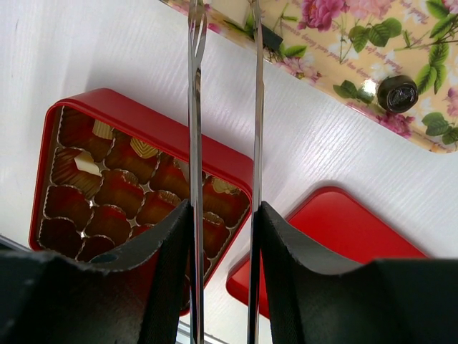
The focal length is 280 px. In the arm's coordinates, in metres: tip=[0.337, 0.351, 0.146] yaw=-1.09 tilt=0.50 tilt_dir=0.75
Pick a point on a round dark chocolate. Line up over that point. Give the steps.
Round dark chocolate: at (398, 92)
Where the gripper would land: (246, 139)
Error right in the picture ~ 0.118 m
Error up in the picture ~ 0.048 m
Picture right, in the arm's axes = (cos(yaw), sin(yaw)) = (cos(-1.09), sin(-1.09)) = (0.462, -0.887)
Picture up, in the arm's axes = (-sin(yaw), cos(yaw)) = (0.887, 0.462)
Move = error right * picture right + error up * picture up = 0.118 * (0.462, -0.887) + 0.048 * (0.887, 0.462) = (0.097, -0.082) m
Target = tip + move = (0.337, 0.351) + (0.097, -0.082) = (0.434, 0.269) m
Length of the move = sqrt(0.097**2 + (-0.082)**2) = 0.127 m
Lined up before the move (within 0.02 m)? 0.127 >= 0.02, so no
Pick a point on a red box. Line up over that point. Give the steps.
Red box: at (136, 180)
Where the gripper would land: (246, 139)
Error right in the picture ~ -0.095 m
Error up in the picture ~ -0.031 m
Picture right, in the arm's axes = (cos(yaw), sin(yaw)) = (cos(-1.09), sin(-1.09)) = (0.462, -0.887)
Picture up, in the arm's axes = (-sin(yaw), cos(yaw)) = (0.887, 0.462)
Move = error right * picture right + error up * picture up = -0.095 * (0.462, -0.887) + (-0.031) * (0.887, 0.462) = (-0.071, 0.070) m
Target = tip + move = (0.337, 0.351) + (-0.071, 0.070) = (0.266, 0.421) m
Length of the move = sqrt((-0.071)**2 + 0.070**2) = 0.100 m
Lined up before the move (within 0.02 m)? 0.100 >= 0.02, so no
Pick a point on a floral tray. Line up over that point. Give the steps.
Floral tray: at (369, 41)
Where the gripper would land: (246, 139)
Error right in the picture ~ 0.093 m
Error up in the picture ~ 0.085 m
Picture right, in the arm's axes = (cos(yaw), sin(yaw)) = (cos(-1.09), sin(-1.09)) = (0.462, -0.887)
Picture up, in the arm's axes = (-sin(yaw), cos(yaw)) = (0.887, 0.462)
Move = error right * picture right + error up * picture up = 0.093 * (0.462, -0.887) + 0.085 * (0.887, 0.462) = (0.118, -0.043) m
Target = tip + move = (0.337, 0.351) + (0.118, -0.043) = (0.455, 0.308) m
Length of the move = sqrt(0.118**2 + (-0.043)**2) = 0.126 m
Lined up before the move (within 0.02 m)? 0.126 >= 0.02, so no
